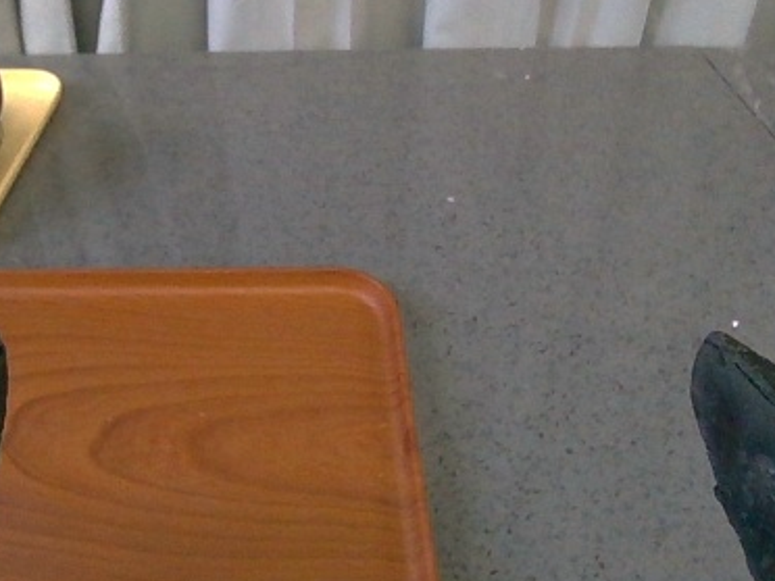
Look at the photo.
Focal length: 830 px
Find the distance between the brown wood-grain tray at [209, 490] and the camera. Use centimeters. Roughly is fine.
35 cm

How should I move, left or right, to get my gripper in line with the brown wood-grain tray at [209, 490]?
left

